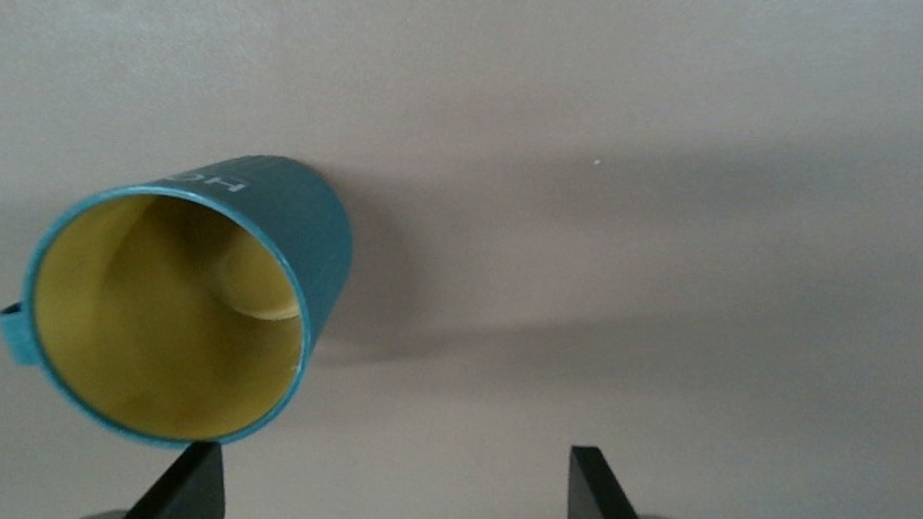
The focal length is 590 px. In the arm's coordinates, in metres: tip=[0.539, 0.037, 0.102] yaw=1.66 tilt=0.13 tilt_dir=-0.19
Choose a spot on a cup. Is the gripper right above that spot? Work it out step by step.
Cup: at (178, 299)
Where the gripper would land: (422, 318)
Error right in the picture ≈ -0.100 m
Error up in the picture ≈ 0.018 m
Picture right, in the arm's axes = (cos(yaw), sin(yaw)) = (cos(1.66), sin(1.66)) = (-0.089, 0.996)
Picture up, in the arm's axes = (-sin(yaw), cos(yaw)) = (-0.996, -0.089)
Move = error right × picture right + error up × picture up = -0.100 × (-0.089, 0.996) + 0.018 × (-0.996, -0.089) = (-0.009, -0.101) m
New position = tip + move = (0.539, 0.037) + (-0.009, -0.101) = (0.530, -0.064) m
Length of the move = √((-0.009)² + (-0.101)²) = 0.101 m
Lined up (within 0.02 m)? 0.101 ≥ 0.02, so no
